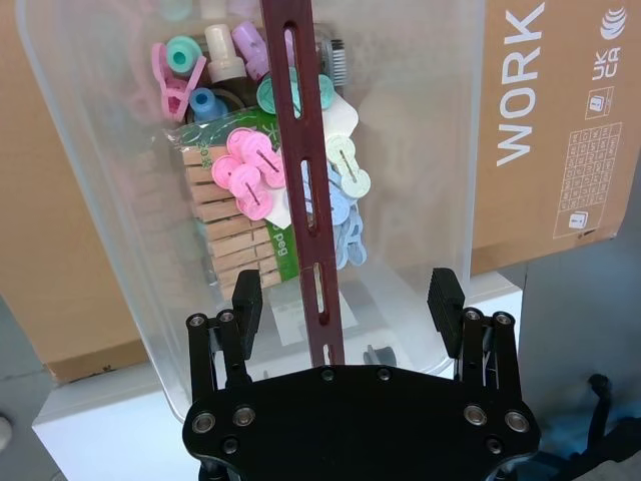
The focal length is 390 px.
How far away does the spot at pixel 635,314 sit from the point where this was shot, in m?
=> 1.401 m or so.
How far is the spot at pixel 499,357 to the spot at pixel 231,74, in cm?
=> Just about 25.5 cm.
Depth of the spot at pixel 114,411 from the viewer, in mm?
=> Approximately 379 mm.
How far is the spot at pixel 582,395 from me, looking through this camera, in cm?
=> It's about 152.1 cm away.
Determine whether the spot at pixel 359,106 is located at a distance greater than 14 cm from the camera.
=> Yes.
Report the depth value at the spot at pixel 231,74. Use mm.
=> The spot at pixel 231,74 sits about 288 mm away.
